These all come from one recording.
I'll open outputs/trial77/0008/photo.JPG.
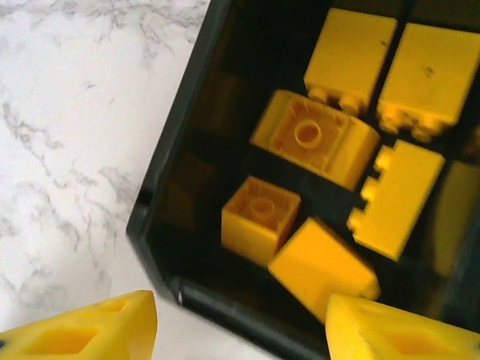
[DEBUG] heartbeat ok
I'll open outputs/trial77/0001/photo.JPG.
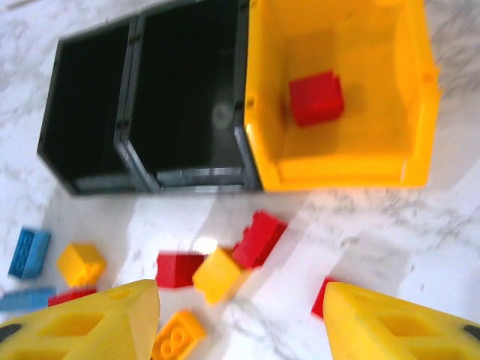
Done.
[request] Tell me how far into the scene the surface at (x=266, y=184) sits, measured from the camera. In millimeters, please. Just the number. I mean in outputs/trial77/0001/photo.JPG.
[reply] 245
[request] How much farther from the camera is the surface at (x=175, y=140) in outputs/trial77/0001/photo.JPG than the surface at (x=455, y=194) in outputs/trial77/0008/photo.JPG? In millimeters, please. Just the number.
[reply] 204
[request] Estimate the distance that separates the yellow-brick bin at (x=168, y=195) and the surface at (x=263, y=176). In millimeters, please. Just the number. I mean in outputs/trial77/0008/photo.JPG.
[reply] 73
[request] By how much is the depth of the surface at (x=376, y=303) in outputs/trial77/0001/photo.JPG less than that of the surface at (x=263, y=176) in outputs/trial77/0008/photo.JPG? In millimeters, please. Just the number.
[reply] 120
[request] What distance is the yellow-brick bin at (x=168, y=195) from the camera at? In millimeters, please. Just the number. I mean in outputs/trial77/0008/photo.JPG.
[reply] 136
